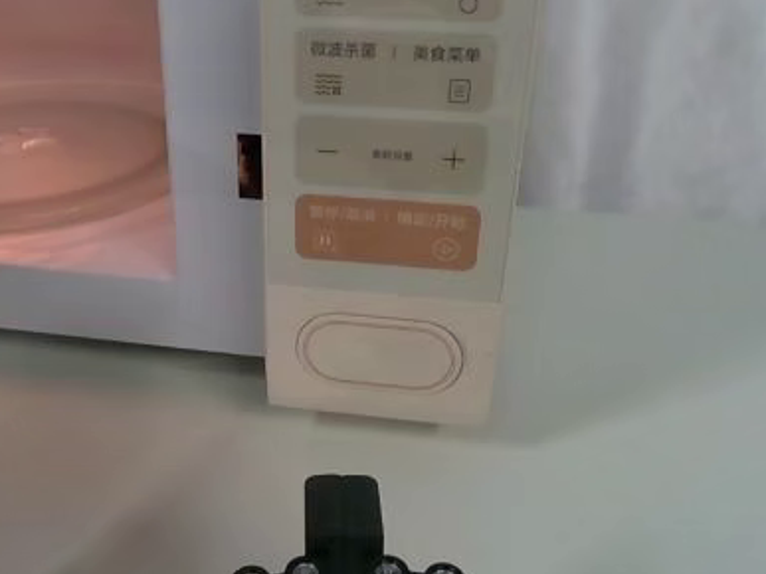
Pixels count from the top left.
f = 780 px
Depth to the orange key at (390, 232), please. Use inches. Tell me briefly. 10 inches.
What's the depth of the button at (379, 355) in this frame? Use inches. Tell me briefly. Around 11 inches.
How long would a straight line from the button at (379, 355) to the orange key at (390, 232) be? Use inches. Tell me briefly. About 2 inches apart.
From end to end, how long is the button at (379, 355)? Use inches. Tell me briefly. I'd guess 2 inches.
